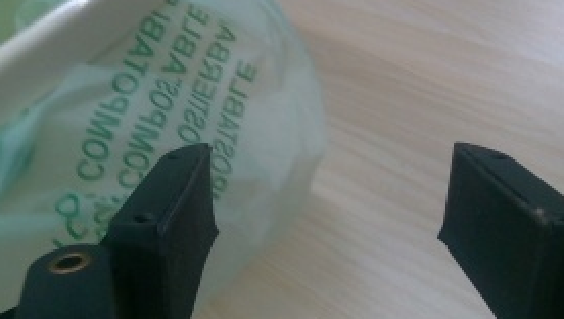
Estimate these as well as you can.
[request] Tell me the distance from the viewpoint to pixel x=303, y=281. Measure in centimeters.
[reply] 23.9 centimetres.
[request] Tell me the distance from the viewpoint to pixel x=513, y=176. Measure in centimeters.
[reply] 8.3 centimetres.
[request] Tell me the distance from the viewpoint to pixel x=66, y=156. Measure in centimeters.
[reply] 14.0 centimetres.
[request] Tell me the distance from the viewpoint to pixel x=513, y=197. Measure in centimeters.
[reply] 7.7 centimetres.
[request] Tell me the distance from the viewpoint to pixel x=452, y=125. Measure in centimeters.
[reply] 27.1 centimetres.
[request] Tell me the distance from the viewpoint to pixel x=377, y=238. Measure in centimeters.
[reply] 24.2 centimetres.
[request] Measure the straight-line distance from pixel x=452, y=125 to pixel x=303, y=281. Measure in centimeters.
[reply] 13.1 centimetres.
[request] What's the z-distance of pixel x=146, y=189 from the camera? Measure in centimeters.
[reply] 8.1 centimetres.
